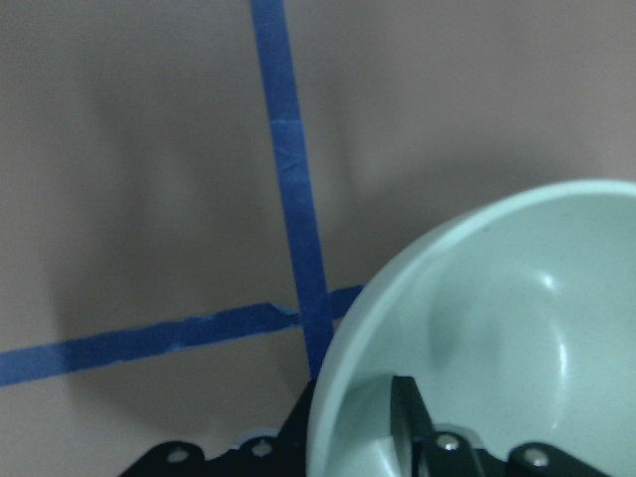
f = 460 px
The surface at (362, 209) appears at a camera distance of 6.0 inches.
The surface at (289, 450) appears at a camera distance of 4.3 inches.
The surface at (179, 371) appears at a camera distance of 5.7 inches.
The surface at (112, 188) appears at a camera distance of 5.3 inches.
